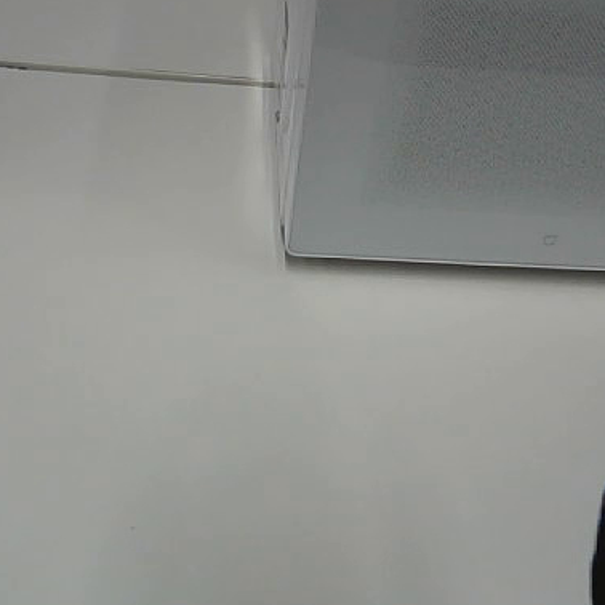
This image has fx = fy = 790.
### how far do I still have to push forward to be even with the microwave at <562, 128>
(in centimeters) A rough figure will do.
About 33 centimeters.

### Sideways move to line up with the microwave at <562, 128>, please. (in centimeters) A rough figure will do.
Right 15 centimeters.

